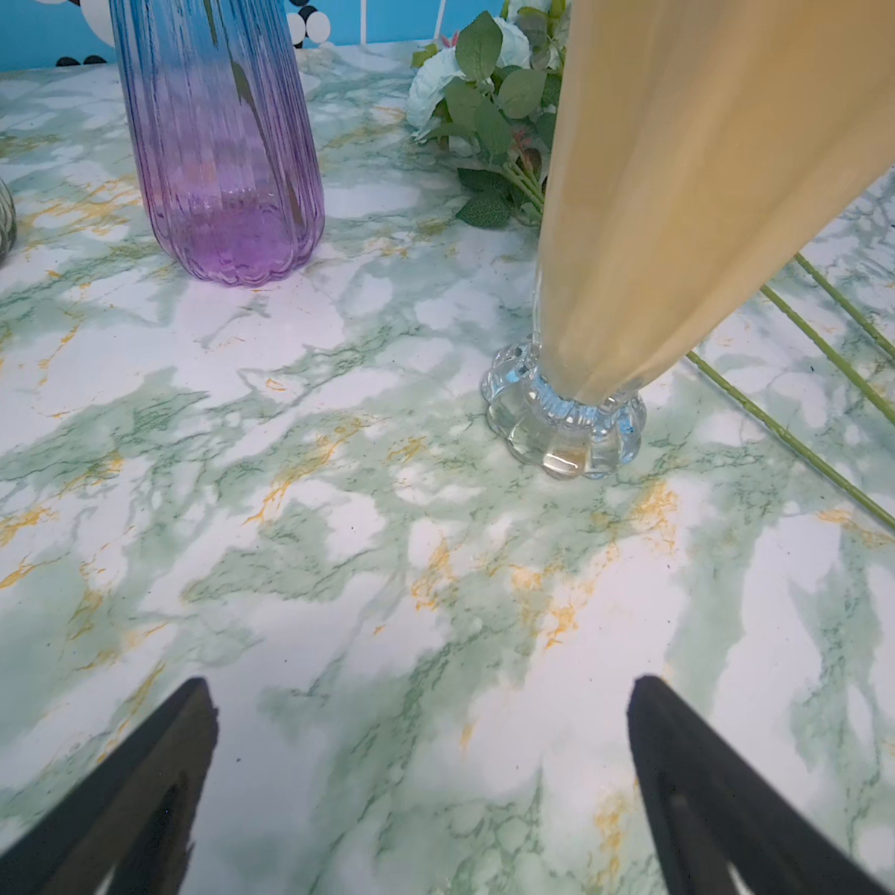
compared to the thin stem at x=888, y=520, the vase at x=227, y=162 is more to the left in this shot.
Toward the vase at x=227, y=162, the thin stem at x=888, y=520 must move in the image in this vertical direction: up.
